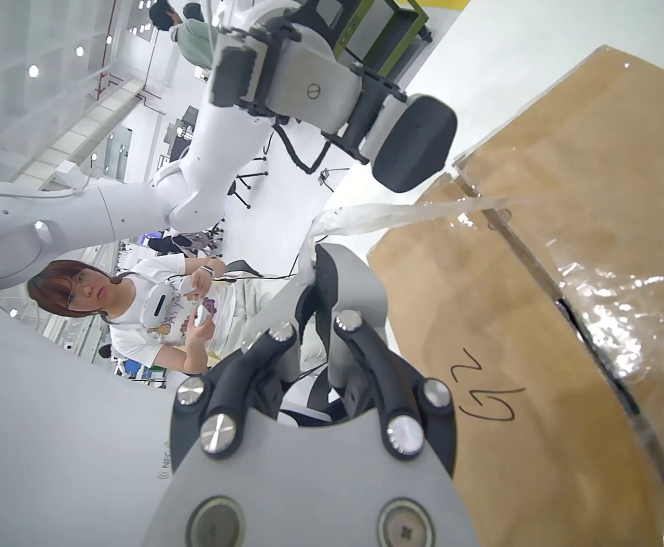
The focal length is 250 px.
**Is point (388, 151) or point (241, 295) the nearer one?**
Comparing how far point (388, 151) and point (241, 295) are from the camera, the nearer is point (388, 151).

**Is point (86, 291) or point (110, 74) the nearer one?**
Comparing how far point (86, 291) and point (110, 74) are from the camera, the nearer is point (86, 291).

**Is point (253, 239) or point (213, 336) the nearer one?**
Comparing how far point (253, 239) and point (213, 336) are from the camera, the nearer is point (213, 336).

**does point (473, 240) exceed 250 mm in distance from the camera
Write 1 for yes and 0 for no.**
0

